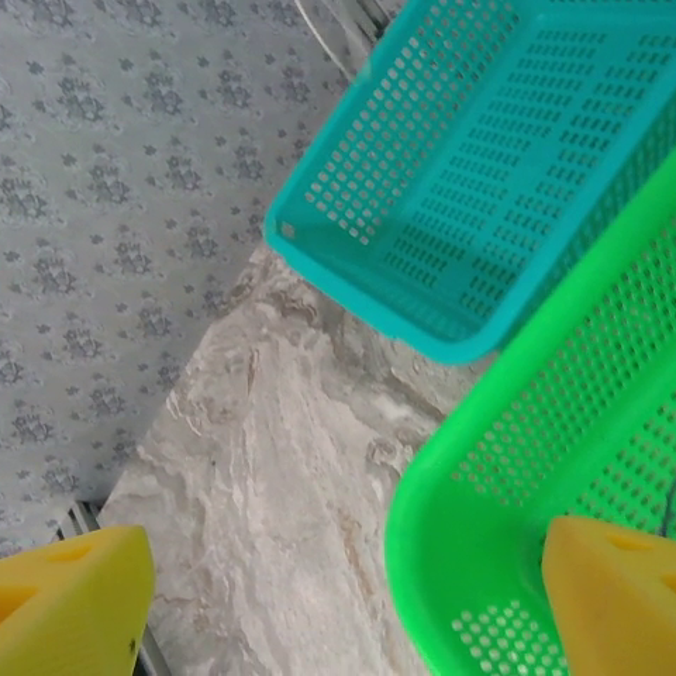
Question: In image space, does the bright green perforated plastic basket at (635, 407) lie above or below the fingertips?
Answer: Above.

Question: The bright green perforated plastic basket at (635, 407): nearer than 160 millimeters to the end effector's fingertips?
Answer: No.

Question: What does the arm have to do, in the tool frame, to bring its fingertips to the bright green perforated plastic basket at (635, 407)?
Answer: 175 millimeters to the right / 104 millimeters down / 206 millimeters forward.

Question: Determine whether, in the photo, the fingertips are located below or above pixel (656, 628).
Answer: Above.

